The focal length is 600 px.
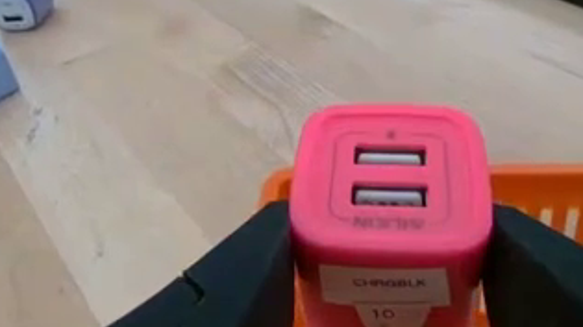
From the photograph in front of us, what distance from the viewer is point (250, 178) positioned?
252 mm

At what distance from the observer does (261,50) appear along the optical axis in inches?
12.98

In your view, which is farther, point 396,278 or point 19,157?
point 19,157

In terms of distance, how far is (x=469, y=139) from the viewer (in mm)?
105

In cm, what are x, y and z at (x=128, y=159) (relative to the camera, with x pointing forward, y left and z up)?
(27.0, 7.1, 0.2)

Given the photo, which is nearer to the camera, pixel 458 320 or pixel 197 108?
pixel 458 320

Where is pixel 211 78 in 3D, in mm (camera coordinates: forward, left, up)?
(313, 41, 45)

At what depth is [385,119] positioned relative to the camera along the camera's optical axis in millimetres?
109

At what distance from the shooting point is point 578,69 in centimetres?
28.5

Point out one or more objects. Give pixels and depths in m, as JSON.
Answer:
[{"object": "pink charger cube", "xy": [391, 217], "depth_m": 0.097}]

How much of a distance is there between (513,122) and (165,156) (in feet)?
0.508

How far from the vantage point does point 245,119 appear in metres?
0.283

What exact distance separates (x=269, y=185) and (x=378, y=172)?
0.066m

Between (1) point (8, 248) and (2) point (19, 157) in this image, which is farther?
(2) point (19, 157)

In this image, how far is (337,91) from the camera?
293 mm

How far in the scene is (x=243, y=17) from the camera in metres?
0.363

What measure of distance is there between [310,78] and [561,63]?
0.417 feet
